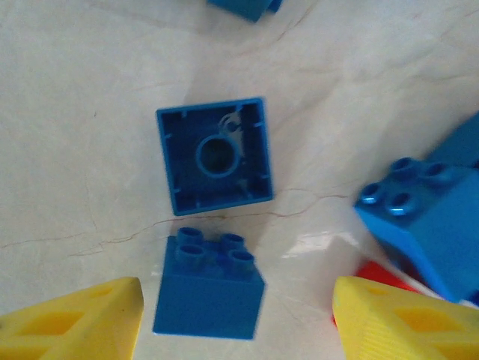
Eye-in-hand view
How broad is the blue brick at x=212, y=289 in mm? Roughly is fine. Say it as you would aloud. thirty millimetres
